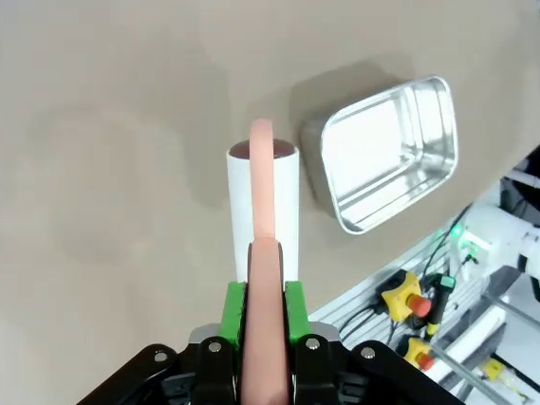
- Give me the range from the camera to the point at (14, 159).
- 235 mm.
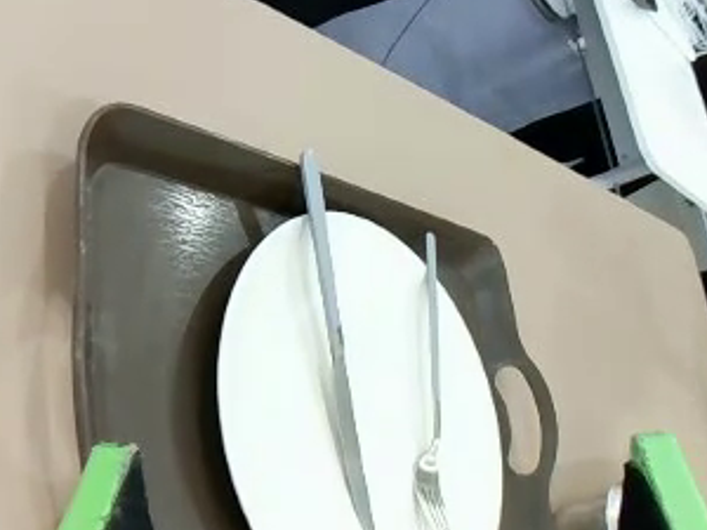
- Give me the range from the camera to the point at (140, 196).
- 426 mm.
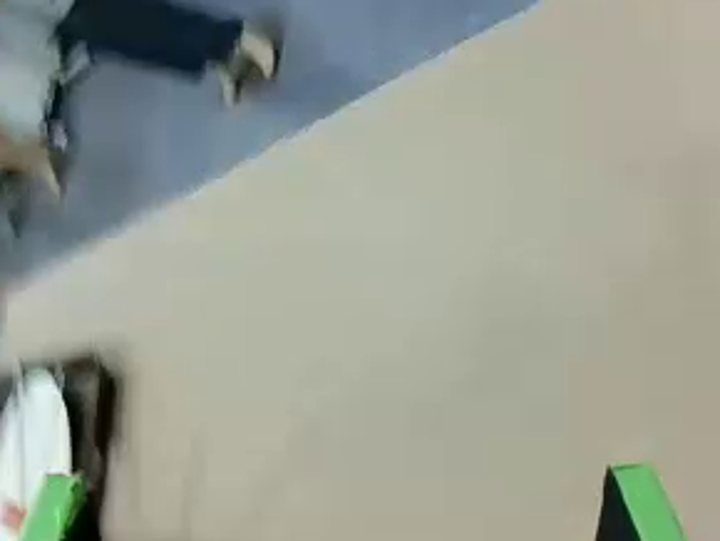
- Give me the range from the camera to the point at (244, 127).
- 2771 mm.
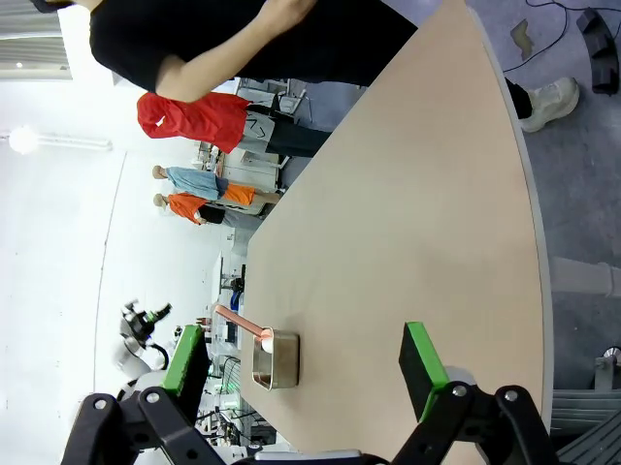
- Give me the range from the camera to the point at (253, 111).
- 2516 mm.
